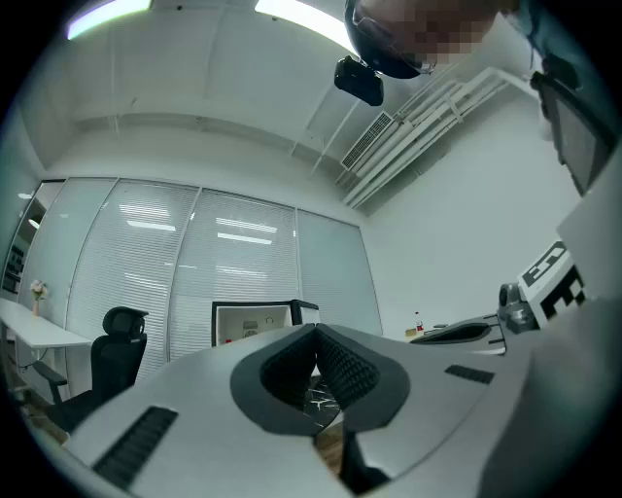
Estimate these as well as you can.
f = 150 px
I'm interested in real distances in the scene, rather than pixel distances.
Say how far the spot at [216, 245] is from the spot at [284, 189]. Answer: 113cm
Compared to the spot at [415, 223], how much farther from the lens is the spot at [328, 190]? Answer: 65cm
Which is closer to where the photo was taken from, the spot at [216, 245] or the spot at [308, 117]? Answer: the spot at [216, 245]
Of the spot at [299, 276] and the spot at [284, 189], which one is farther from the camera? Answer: the spot at [284, 189]
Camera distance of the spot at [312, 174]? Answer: 225cm
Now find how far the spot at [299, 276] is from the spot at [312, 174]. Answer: 171cm
